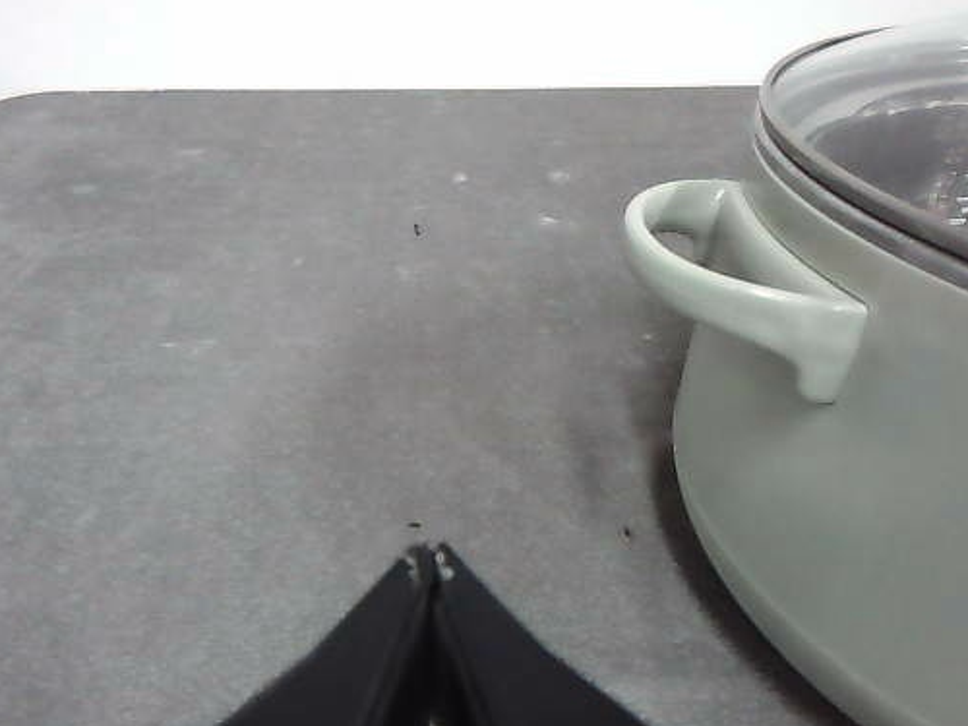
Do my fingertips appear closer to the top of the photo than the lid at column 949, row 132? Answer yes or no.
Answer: no
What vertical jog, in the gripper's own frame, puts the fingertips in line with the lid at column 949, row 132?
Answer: 2.0 in up
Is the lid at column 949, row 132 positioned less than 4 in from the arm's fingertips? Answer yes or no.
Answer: no
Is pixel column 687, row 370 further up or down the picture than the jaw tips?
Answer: up
